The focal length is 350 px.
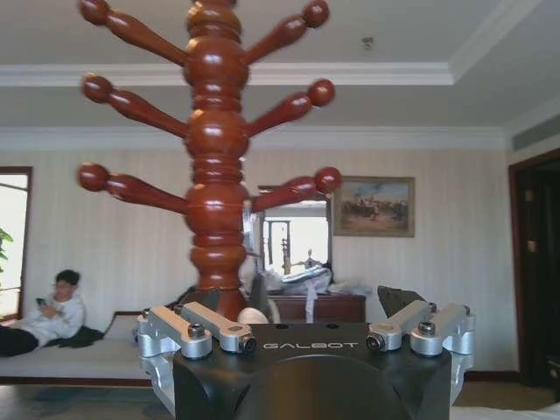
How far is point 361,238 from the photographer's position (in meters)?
3.457

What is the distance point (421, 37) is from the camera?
220.1 centimetres

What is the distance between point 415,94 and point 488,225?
162.2 centimetres

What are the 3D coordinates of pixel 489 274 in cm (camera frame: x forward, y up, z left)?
(340.1, -59.6, -206.7)

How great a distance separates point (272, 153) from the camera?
355.1 centimetres

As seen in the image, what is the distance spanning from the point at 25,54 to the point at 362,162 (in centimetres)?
292.3

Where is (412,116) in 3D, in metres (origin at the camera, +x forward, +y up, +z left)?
(3.250, 0.924, -1.240)

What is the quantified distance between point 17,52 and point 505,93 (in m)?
3.656

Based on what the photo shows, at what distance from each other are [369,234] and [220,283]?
3.193m

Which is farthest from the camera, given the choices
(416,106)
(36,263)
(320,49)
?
(36,263)

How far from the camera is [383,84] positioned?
8.476 ft

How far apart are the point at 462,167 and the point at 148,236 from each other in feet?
10.759

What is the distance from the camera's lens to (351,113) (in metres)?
3.171

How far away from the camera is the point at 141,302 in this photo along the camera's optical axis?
11.241ft

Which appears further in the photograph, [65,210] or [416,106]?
[65,210]

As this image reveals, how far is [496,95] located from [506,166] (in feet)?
3.352

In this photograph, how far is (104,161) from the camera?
11.651 feet

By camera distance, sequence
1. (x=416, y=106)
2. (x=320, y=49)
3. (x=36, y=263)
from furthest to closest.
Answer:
1. (x=36, y=263)
2. (x=416, y=106)
3. (x=320, y=49)

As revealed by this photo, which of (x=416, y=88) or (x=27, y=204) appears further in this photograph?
(x=27, y=204)

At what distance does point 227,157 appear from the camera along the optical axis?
41.8cm

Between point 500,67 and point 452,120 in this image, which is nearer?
point 500,67

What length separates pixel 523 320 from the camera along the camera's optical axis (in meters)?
3.235

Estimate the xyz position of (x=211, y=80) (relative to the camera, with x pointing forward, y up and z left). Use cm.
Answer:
(41.7, 16.3, 8.5)
